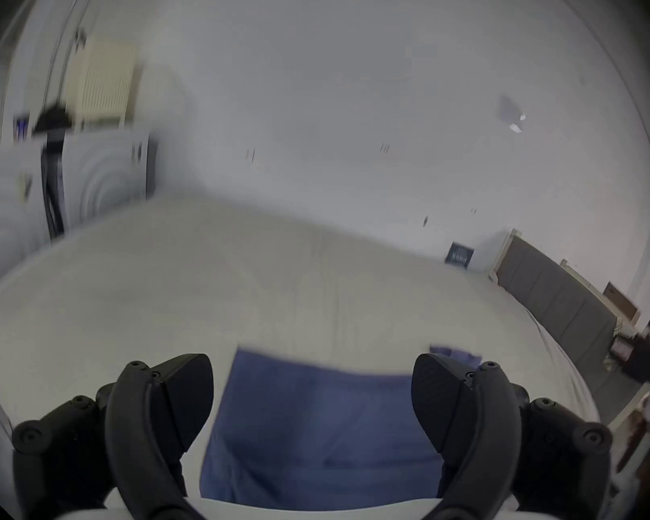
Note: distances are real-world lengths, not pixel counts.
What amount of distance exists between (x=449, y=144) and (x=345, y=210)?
67.3 cm

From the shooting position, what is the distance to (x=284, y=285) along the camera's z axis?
0.66 meters

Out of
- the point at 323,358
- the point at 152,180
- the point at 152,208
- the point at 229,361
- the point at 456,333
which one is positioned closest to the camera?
the point at 229,361

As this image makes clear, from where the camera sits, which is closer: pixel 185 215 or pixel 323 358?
pixel 323 358

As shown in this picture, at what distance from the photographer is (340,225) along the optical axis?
46.71 inches

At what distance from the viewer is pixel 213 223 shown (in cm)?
89.2

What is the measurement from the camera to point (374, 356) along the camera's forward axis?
0.50 m

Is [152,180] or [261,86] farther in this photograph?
[152,180]

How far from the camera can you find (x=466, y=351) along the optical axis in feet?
1.86

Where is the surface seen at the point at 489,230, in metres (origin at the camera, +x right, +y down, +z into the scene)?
(1.037, -0.171, 1.195)

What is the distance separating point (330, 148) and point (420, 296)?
2.555 feet

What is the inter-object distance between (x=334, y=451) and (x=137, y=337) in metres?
0.43

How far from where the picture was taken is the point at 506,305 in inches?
34.43

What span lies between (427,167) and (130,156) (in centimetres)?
156.2

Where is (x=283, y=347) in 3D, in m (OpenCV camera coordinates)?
(-0.086, 0.187, 0.459)

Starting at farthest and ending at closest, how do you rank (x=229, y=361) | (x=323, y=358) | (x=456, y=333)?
(x=456, y=333) → (x=323, y=358) → (x=229, y=361)

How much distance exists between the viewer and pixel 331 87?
0.88 meters

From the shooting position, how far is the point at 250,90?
2.875 ft

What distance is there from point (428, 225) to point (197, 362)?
50.94 inches

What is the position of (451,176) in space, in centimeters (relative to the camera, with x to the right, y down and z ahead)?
(69.1, -44.2, 106.5)

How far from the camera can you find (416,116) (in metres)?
0.94

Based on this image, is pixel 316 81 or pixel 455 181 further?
pixel 455 181

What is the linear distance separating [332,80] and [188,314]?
3.673ft
